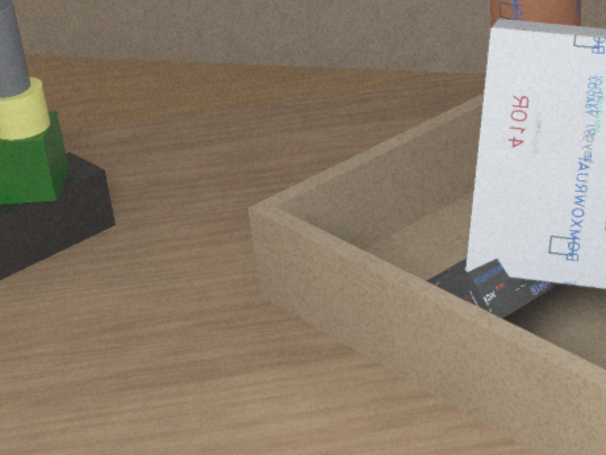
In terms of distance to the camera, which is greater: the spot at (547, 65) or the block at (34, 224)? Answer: The block at (34, 224)
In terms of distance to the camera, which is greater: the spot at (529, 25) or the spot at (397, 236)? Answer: The spot at (397, 236)
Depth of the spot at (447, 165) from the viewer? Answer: 113.9 centimeters
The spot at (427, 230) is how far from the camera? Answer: 112.3 centimeters
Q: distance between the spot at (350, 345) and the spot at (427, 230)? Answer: 16.0 centimeters
